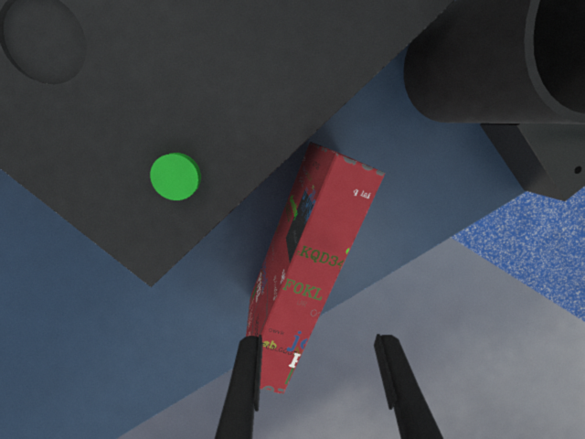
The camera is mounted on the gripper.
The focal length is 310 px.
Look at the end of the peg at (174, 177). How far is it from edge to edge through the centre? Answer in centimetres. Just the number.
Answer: 2
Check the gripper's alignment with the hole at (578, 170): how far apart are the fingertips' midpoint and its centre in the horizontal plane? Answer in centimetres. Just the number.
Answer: 17
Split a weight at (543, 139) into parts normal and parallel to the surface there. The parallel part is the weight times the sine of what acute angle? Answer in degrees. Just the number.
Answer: 0
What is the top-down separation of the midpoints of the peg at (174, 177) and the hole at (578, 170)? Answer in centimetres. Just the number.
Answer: 22
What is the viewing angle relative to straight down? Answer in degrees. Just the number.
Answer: 18
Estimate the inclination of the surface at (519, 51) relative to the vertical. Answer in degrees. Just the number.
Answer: 0
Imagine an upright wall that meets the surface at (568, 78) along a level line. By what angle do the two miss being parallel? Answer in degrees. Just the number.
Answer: 0
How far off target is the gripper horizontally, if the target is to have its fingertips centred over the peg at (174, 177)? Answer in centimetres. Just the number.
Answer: 7
